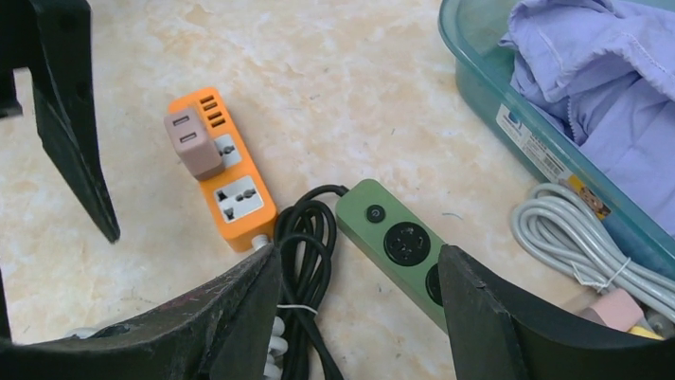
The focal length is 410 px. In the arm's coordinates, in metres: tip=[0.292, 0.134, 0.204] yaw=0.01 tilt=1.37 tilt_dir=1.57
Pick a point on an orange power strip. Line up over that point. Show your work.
Orange power strip: at (206, 140)
Spot straight below the gripper: (357, 342)
Offset right in the picture ≈ -0.118 m
Offset up in the picture ≈ 0.133 m
Picture right, in the arm's axes = (cos(yaw), sin(yaw)) = (cos(0.01), sin(0.01)) = (1.000, 0.010)
Picture up, in the arm's axes = (-sin(yaw), cos(yaw)) = (-0.010, 1.000)
Move = offset right * picture right + offset up * picture up = -0.118 * (1.000, 0.010) + 0.133 * (-0.010, 1.000) = (-0.119, 0.132) m
New position = tip + move = (0.292, 0.134) + (-0.119, 0.132) = (0.173, 0.266) m
Distance to move = sqrt((-0.119)^2 + 0.132^2) = 0.178 m
Lined up already (within 0.02 m)? 0.178 >= 0.02, so no
